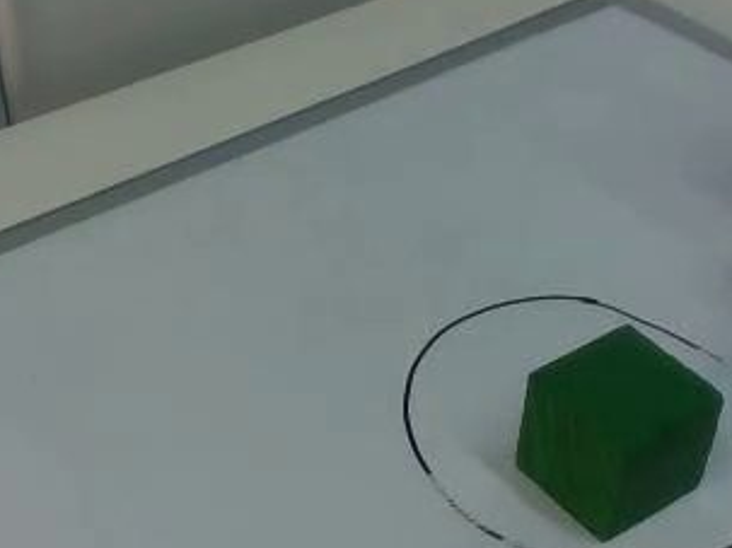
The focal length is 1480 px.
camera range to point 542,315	24.9 in
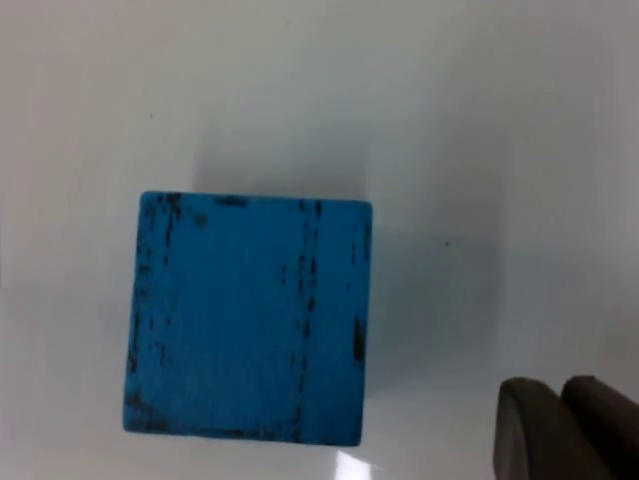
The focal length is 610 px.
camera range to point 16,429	7.3 in
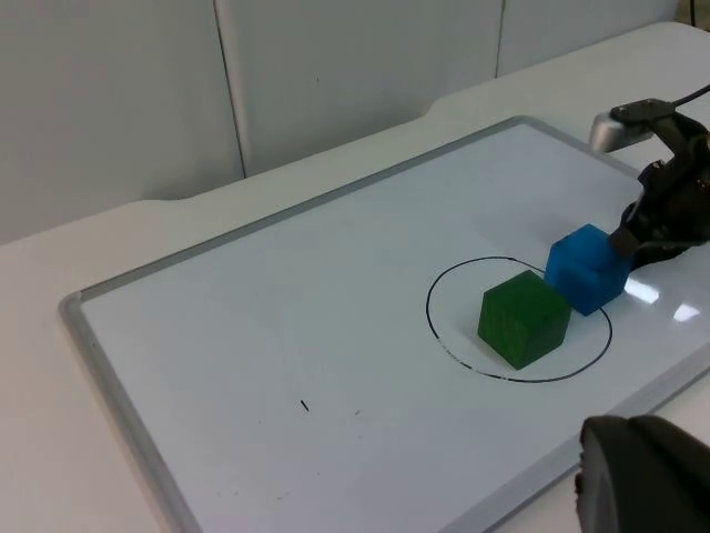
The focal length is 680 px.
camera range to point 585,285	21.4 in
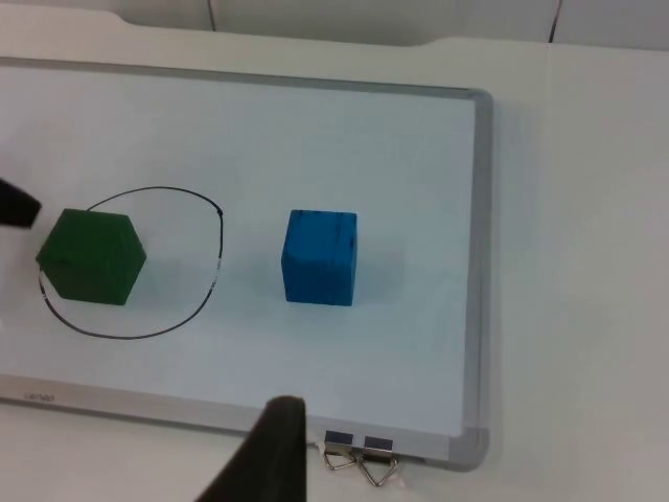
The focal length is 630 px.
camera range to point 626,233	20.1 in
